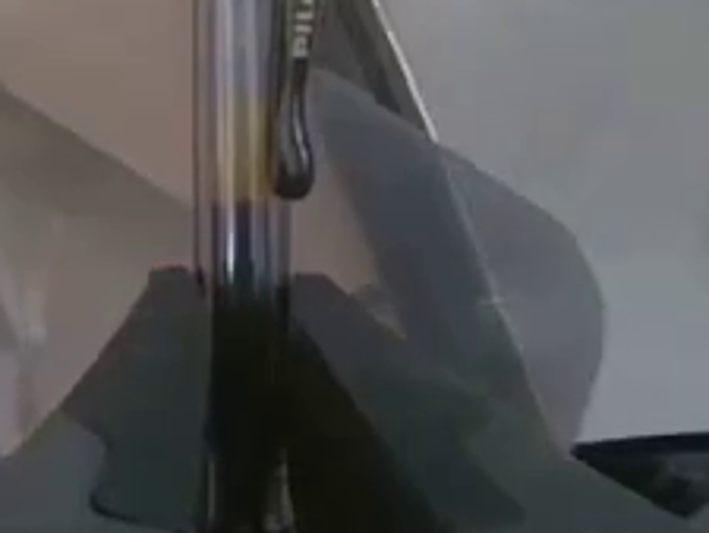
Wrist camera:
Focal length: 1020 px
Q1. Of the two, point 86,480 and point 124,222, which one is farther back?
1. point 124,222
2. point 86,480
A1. 1. point 124,222

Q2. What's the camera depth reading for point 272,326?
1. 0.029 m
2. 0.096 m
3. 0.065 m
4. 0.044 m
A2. 2. 0.096 m

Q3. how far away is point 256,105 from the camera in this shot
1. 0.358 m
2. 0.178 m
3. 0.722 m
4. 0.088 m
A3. 4. 0.088 m

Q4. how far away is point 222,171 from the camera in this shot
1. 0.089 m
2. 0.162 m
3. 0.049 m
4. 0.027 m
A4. 1. 0.089 m

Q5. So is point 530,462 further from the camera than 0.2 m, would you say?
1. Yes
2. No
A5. 2. No

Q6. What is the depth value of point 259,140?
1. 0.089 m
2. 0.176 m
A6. 1. 0.089 m

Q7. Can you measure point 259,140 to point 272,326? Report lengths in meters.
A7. 0.018 m

